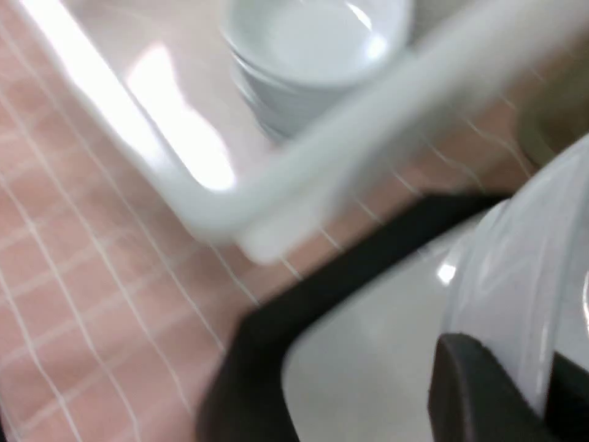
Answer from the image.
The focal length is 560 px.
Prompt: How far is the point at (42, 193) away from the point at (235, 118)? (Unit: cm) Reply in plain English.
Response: I get 17.5 cm.

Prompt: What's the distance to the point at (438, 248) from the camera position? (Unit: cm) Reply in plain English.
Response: 41.6 cm, roughly.

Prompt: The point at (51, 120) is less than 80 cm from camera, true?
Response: yes

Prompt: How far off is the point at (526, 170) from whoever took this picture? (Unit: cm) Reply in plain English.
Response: About 44.1 cm from the camera.

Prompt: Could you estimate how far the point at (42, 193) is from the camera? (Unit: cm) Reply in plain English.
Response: Estimated at 46.6 cm.

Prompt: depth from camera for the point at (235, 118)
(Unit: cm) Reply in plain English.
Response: Approximately 48.6 cm.

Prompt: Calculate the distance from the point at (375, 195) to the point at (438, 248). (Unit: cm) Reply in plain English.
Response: Best guess: 6.3 cm.

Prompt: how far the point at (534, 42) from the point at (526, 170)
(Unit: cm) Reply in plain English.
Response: My estimate is 9.7 cm.

